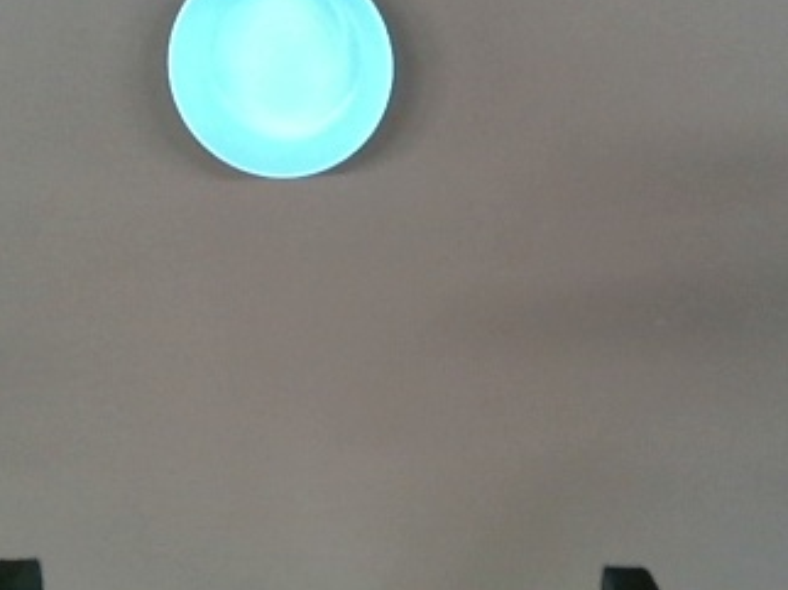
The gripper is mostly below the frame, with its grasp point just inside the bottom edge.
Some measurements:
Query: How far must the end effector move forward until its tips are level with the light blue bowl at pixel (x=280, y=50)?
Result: 15.6 inches
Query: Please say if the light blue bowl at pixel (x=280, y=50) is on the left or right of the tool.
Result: Left
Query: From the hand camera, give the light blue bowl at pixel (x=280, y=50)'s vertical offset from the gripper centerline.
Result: Up 4.9 inches
